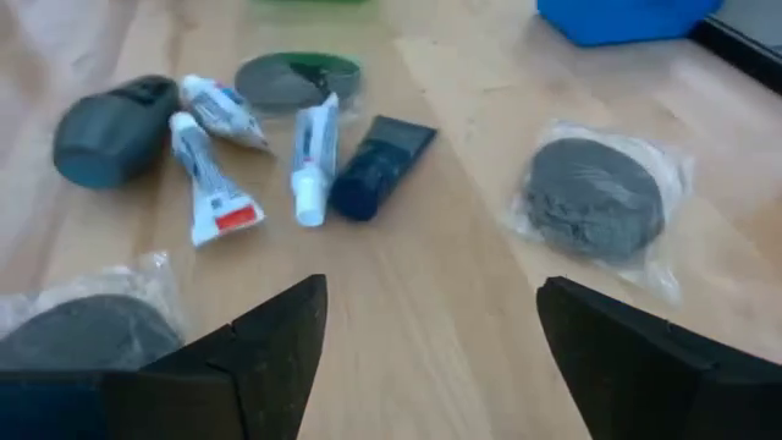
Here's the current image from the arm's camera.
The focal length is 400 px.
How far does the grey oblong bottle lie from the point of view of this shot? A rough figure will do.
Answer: 8 inches
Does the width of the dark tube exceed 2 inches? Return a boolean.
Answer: false
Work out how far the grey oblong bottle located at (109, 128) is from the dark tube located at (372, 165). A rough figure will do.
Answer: 6 inches
